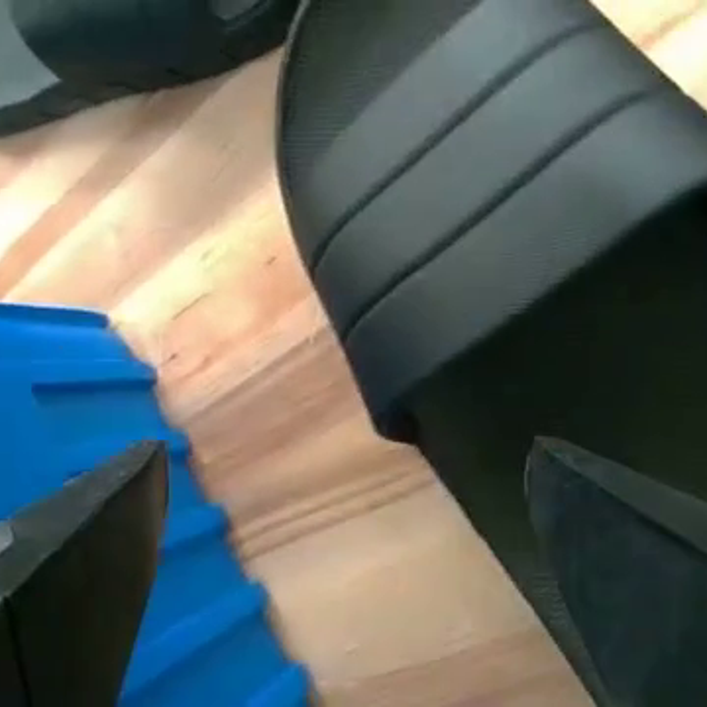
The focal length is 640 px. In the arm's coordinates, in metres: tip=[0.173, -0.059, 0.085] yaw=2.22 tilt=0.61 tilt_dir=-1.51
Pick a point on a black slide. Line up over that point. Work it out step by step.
Black slide: pixel (525, 197)
Spot straight below the gripper: (450, 422)
Offset right in the picture ~ 0.018 m
Offset up in the picture ~ 0.052 m
Picture right, in the arm's axes = (cos(yaw), sin(yaw)) = (cos(2.22), sin(2.22)) = (-0.605, 0.797)
Picture up, in the arm's axes = (-sin(yaw), cos(yaw)) = (-0.797, -0.605)
Move = offset right * picture right + offset up * picture up = 0.018 * (-0.605, 0.797) + 0.052 * (-0.797, -0.605) = (-0.052, -0.017) m
Goal = tip + move = (0.173, -0.059) + (-0.052, -0.017) = (0.121, -0.076) m
Length of the move = sqrt((-0.052)**2 + (-0.017)**2) = 0.055 m
Already lined up (within 0.02 m)? 0.055 >= 0.02, so no
